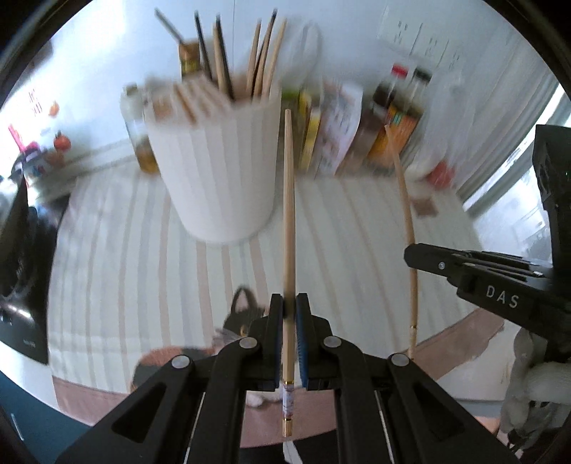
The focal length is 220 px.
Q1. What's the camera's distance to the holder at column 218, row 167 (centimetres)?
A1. 18.5 centimetres

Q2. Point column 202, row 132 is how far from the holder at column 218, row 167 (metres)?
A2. 0.041 metres

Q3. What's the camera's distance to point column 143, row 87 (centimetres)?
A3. 26.0 centimetres

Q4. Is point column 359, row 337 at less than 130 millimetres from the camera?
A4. nope

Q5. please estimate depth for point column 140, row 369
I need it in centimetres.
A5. 21.4 centimetres

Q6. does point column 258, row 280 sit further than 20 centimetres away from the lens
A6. yep

